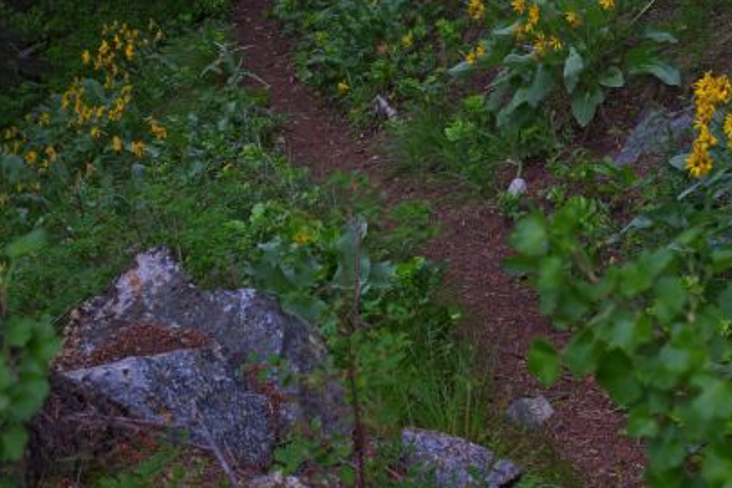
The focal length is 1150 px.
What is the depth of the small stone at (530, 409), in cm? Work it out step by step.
Opposite edges: (506, 411), (555, 411)
Real span ~ 18.7 cm
Apparent span = 555 - 506 = 49 px
Distance = focal length * real span / apparent span = 1150 * 18.7 / 49 = 438.9 cm
